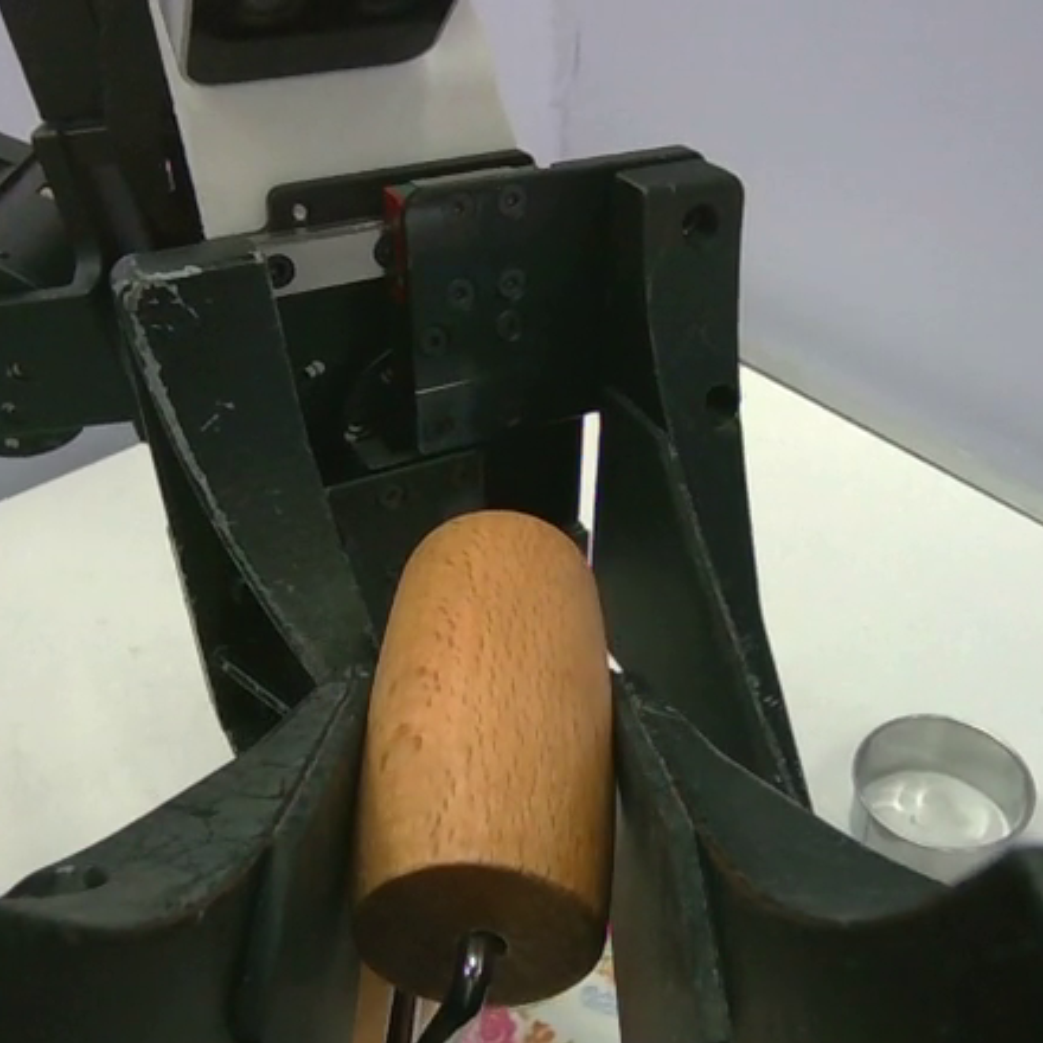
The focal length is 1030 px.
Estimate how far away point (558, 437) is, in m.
0.207
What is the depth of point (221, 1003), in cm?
6.8
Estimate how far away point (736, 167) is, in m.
0.740
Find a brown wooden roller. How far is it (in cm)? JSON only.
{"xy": [487, 792], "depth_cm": 10.4}
